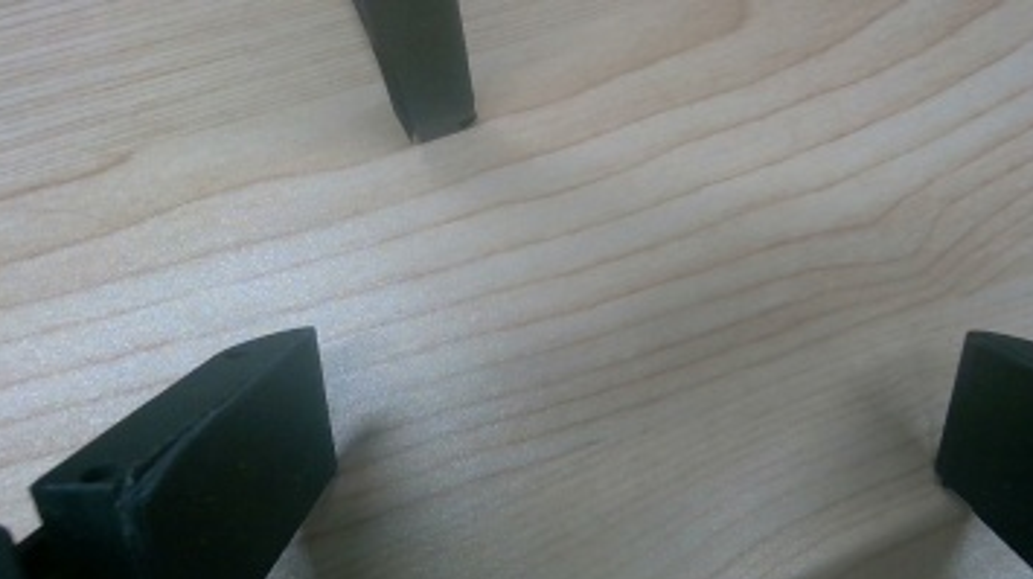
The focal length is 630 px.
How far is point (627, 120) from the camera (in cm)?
14.1
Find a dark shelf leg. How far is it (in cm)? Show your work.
Position in the image: (423, 74)
Endpoints: (382, 72), (465, 58)
Size in the image = sqrt((465 - 382)^2 + (72 - 58)^2) = 84 px
Actual size ≈ 1.6 cm
Distance from the camera = focal length * actual size / size in the image = 630 * 1.6 / 84 = 12.0 cm
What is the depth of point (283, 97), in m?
0.144
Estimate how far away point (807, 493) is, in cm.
10.7
